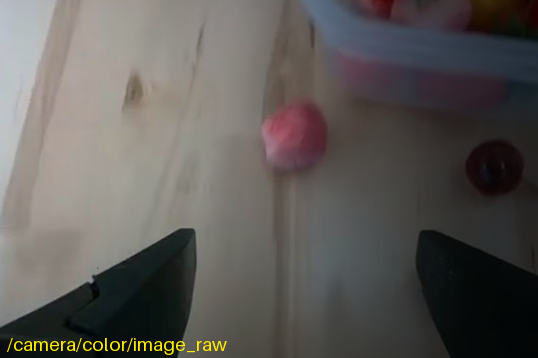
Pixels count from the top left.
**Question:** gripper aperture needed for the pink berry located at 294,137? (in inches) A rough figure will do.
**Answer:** about 1 inch

